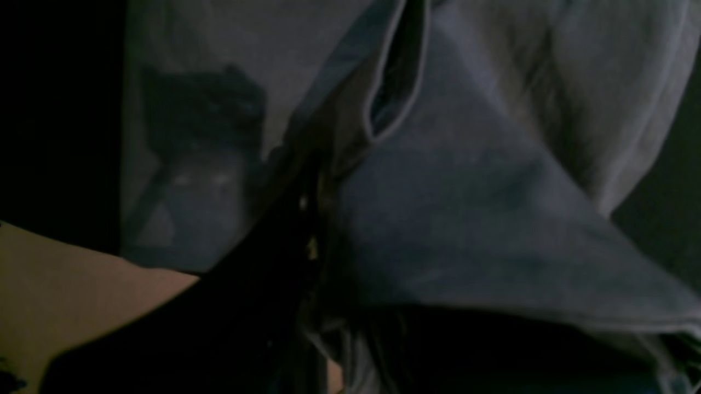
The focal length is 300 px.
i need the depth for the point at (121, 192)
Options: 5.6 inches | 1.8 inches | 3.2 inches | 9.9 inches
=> 5.6 inches
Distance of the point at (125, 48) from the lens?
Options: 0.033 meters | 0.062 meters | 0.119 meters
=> 0.119 meters
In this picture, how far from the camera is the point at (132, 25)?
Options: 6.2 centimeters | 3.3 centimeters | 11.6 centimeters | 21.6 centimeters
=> 11.6 centimeters
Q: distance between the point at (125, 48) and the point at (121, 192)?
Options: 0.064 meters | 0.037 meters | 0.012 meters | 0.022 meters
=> 0.064 meters
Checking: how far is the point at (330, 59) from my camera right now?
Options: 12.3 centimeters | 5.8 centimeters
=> 12.3 centimeters
